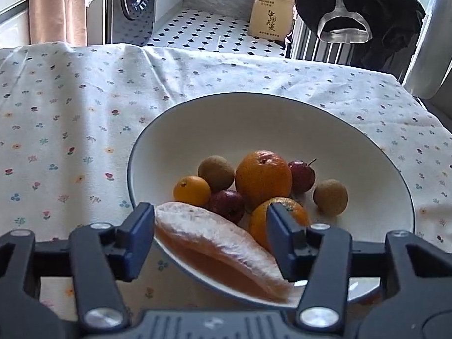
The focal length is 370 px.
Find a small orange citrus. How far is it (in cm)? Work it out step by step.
Position in the image: (192, 191)
Edge pixels: (175, 185), (210, 195)
Apparent size = sqrt((210 - 175)**2 + (195 - 185)**2) = 36 px
Physical size ~ 2.4 cm
Depth = focal length * physical size / apparent size = 370 * 2.4 / 36 = 24.7 cm
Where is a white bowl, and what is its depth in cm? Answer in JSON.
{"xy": [233, 124], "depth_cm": 31.2}
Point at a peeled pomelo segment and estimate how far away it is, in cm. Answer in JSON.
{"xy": [197, 229], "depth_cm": 20.0}
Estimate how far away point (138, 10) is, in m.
1.873
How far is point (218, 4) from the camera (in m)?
2.767
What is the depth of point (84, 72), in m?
0.373
